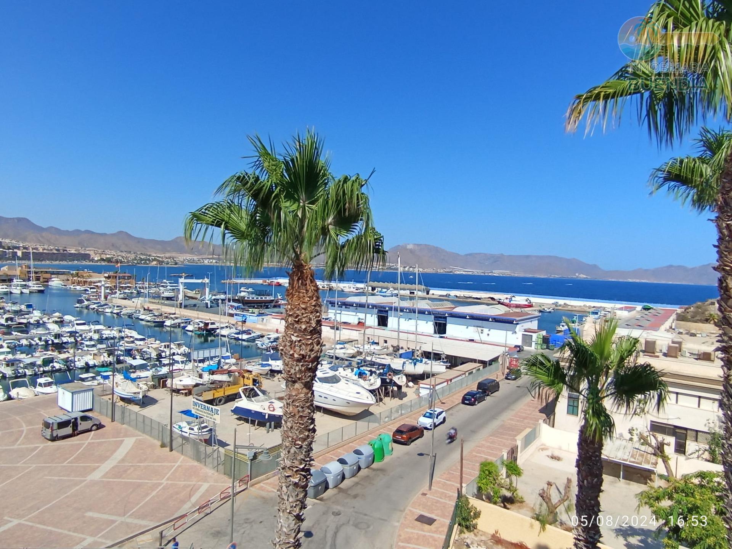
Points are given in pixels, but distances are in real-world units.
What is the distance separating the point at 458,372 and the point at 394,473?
18343mm

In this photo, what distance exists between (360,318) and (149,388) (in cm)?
2950

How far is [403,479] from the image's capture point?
17.1 metres

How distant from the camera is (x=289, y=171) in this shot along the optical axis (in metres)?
5.66

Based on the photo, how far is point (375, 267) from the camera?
6.75 m

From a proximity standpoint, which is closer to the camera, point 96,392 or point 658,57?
point 658,57

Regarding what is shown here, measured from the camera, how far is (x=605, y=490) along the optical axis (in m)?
17.2

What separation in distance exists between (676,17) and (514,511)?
50.3ft

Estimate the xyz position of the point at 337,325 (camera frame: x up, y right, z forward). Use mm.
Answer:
(-6484, -3543, 54906)

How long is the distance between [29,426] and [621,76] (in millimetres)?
29365

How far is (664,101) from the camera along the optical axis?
4.24 m

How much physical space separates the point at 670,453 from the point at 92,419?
27.5 metres

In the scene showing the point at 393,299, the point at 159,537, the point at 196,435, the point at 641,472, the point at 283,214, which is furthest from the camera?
the point at 393,299

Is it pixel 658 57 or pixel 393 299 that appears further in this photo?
pixel 393 299

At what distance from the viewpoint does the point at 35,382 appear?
3925cm

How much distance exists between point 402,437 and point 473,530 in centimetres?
729

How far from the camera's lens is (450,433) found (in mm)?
21250

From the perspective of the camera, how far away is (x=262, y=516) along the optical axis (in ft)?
45.7

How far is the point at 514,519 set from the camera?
13.5 m

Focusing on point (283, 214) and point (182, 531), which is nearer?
point (283, 214)

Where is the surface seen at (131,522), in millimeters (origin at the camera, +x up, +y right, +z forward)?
(-7920, -7494, 13867)

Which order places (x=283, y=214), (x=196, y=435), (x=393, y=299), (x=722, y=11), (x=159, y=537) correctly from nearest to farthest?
(x=722, y=11), (x=283, y=214), (x=159, y=537), (x=196, y=435), (x=393, y=299)

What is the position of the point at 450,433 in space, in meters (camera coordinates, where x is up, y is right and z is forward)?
(-7.78, 4.13, 21.23)
